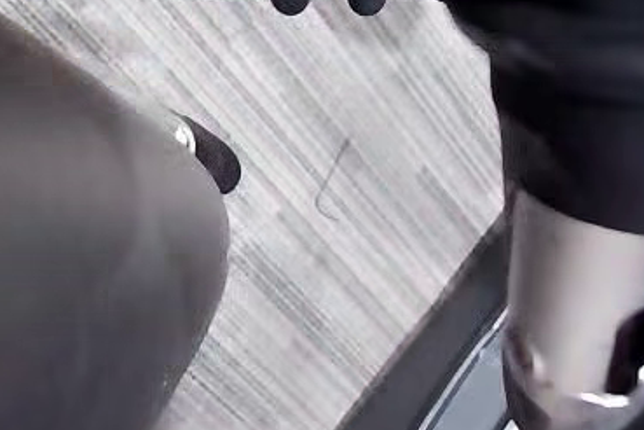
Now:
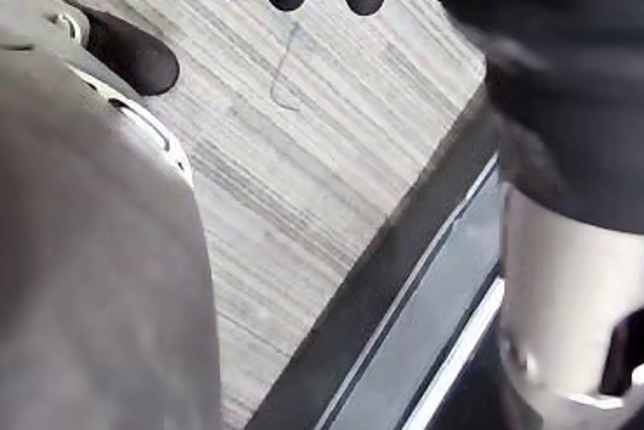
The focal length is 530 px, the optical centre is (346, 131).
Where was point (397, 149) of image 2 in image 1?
[422, 267]
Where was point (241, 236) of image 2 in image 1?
[270, 340]
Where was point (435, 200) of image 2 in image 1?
[457, 322]
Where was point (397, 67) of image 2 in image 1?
[430, 189]
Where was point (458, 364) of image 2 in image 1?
out of view
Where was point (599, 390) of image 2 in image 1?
on the gripper
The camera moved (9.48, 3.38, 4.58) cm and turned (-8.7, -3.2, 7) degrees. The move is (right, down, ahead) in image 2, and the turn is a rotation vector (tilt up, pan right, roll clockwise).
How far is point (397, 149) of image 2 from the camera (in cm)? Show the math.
Same point in image 1: (422, 267)
Lens distortion: small
Without the rotation = (422, 267) rotated by (8.7, 3.2, -7) degrees = (461, 173)
Disparity in x = 461 - 397 = 64 px
Pixels from centre = 461 - 346 = 115 px
Depth = (focal length * move right - pixels from centre * move ahead) / disparity = (530 * 9.48 - 115 * 4.58) / 64 = (5024.4 - 526.7) / 64 = 4497.7 / 64 = 70.3 cm
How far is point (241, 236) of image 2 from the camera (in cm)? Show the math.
Same point in image 1: (270, 340)
Lens distortion: small
Without the rotation = (270, 340) rotated by (8.7, 3.2, -7) degrees = (323, 256)
Disparity in x = 323 - 241 = 82 px
Pixels from centre = 323 - 346 = -23 px
Depth = (focal length * move right - pixels from centre * move ahead) / disparity = (530 * 9.48 - (-23) * 4.58) / 82 = (5024.4 - (-105.34)) / 82 = 5129.74 / 82 = 62.6 cm
